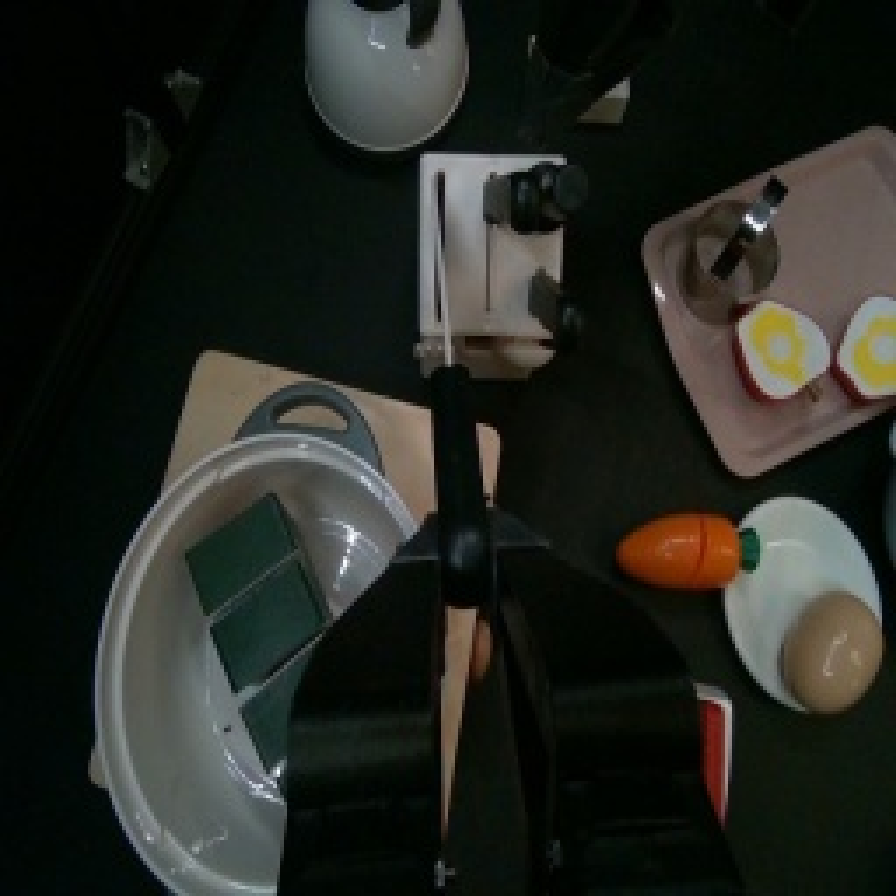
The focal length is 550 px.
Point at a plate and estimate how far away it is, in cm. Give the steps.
Position in the image: (806, 551)
Edge pixels: (739, 654), (845, 528)
Span in pixels = √((845 - 739)² + (654 - 528)²) = 165 px
Actual span ≈ 9.4 cm
Distance from the camera = focal length × actual span / span in pixels = 550 × 9.4 / 165 = 31.3 cm
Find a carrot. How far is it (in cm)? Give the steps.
Position in the image: (687, 551)
Edge pixels: (617, 553), (754, 553)
Span in pixels = 754 - 617 = 137 px
Actual span ≈ 7.8 cm
Distance from the camera = focal length × actual span / span in pixels = 550 × 7.8 / 137 = 31.3 cm
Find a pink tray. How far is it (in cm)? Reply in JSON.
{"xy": [834, 229], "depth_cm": 38.0}
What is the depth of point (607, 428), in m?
0.358
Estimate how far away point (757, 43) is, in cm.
41.0
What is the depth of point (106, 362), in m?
0.367
